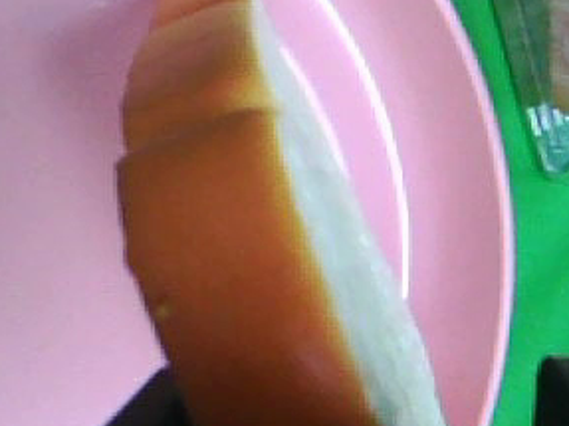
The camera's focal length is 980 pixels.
further back: point (240,246) or point (470,226) = point (470,226)
more remote of point (203,395) and point (429,36) = point (429,36)
camera depth of point (562,92) (inches) = 10.8
point (488,52) depth estimate (inches) = 11.0
point (401,82) z distance from camera (inches) = 9.4
